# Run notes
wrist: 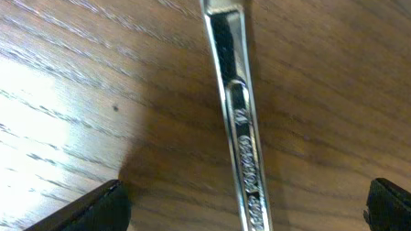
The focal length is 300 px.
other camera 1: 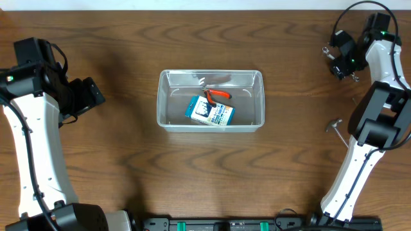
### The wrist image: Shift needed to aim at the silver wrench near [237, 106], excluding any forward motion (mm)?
2 to the left; 29 up

